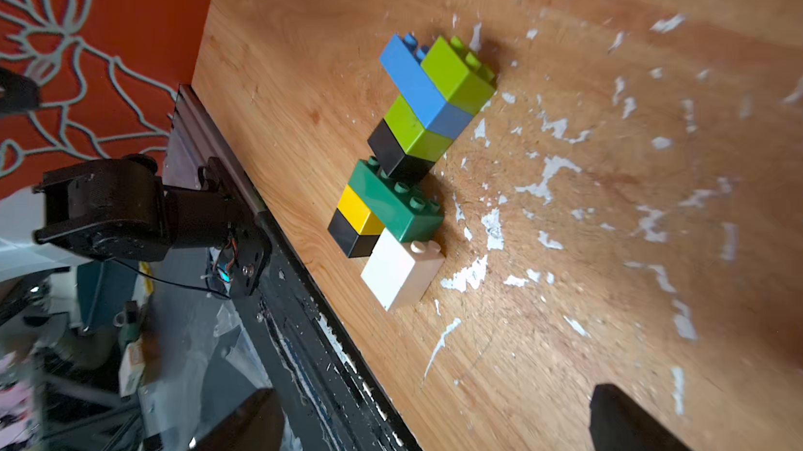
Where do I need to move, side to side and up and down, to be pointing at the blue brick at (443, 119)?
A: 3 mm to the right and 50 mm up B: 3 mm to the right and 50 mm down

A

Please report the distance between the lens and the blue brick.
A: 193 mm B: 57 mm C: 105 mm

A

